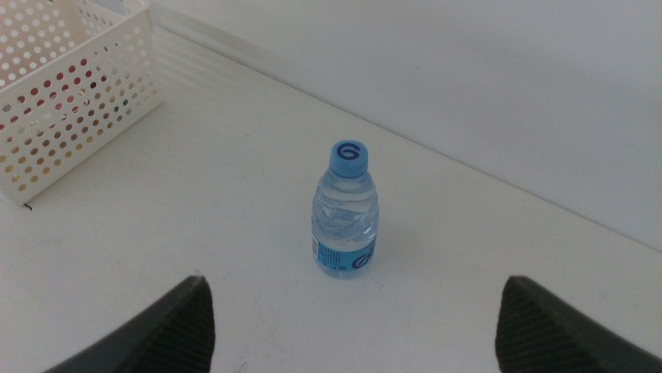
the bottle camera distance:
40.4 centimeters
